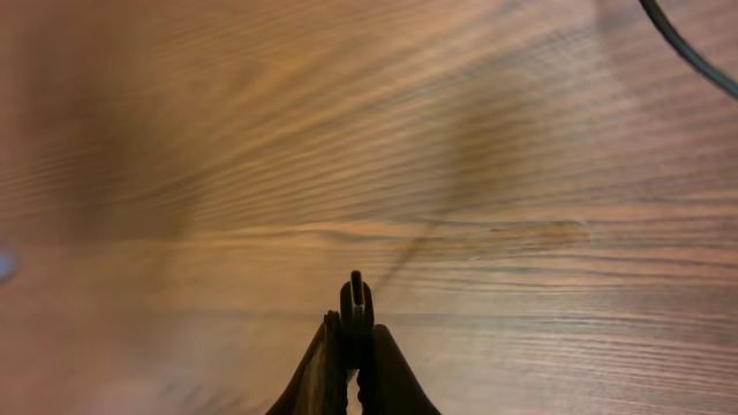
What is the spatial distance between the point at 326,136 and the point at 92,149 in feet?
0.80

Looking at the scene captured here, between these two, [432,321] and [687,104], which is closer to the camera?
[687,104]

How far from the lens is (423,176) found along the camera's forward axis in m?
0.24

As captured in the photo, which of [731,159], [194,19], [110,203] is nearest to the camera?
[731,159]

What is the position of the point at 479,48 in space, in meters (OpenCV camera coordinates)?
(0.066, -0.091, 0.216)

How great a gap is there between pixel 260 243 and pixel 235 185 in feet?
0.17

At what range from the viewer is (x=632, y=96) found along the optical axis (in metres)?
0.20

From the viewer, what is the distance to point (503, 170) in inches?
8.95

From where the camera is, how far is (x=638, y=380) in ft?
0.75

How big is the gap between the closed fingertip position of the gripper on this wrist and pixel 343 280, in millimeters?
193

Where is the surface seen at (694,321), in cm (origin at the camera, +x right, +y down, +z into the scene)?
(18.7, 6.5, 21.1)

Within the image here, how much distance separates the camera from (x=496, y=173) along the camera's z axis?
0.23 meters

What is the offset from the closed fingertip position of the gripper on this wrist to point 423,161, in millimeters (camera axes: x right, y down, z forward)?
(38, -63, 148)

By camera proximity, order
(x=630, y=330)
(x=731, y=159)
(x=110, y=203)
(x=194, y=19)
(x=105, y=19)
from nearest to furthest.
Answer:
(x=731, y=159) < (x=630, y=330) < (x=194, y=19) < (x=105, y=19) < (x=110, y=203)

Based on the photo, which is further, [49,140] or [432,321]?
[49,140]

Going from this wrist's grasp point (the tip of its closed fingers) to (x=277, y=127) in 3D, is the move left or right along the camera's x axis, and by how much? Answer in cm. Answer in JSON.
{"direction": "left", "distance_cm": 6.5}

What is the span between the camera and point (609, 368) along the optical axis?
9.20 inches

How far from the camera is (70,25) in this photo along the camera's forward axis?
0.32 metres

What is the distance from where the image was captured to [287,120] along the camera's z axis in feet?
0.89

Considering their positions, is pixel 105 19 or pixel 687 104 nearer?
pixel 687 104

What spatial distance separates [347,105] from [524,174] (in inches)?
4.76

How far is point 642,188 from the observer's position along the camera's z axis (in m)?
0.20

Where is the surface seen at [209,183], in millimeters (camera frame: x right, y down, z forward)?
(-129, -18, 309)

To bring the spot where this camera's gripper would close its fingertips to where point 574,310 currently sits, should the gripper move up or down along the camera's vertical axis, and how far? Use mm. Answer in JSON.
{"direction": "down", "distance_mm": 31}

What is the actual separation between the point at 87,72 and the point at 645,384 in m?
0.49

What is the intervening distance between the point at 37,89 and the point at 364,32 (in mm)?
335

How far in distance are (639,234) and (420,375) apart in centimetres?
17.6
